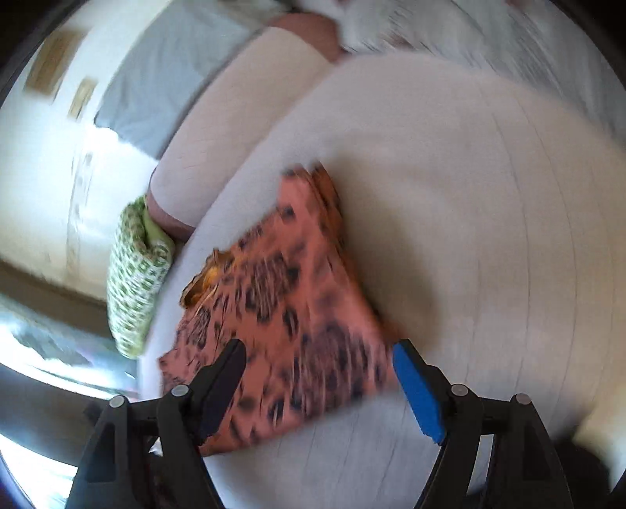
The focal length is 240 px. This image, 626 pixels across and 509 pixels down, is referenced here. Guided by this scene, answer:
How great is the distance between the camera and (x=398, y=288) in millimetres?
185

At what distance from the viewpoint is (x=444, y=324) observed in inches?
5.85

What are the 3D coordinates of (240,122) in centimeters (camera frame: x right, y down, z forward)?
(-19.4, -39.5, 52.4)

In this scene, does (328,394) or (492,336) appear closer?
(492,336)

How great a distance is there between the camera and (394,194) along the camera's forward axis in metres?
0.213

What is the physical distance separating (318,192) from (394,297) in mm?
132

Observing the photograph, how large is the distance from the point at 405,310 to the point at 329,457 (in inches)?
5.63

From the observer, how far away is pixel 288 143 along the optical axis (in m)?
0.407

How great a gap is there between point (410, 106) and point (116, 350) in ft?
5.173

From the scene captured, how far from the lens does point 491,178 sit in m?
0.145

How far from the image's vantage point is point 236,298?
294 millimetres

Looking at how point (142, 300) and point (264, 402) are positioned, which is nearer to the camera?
point (264, 402)

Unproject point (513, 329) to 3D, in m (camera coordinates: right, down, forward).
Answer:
(0.127, 0.036, 0.111)

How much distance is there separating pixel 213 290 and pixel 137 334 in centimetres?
61.4

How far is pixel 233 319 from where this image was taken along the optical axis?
0.928 ft

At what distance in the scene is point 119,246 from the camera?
24.82 inches

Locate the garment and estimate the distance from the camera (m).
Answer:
(297, 313), 0.211 m
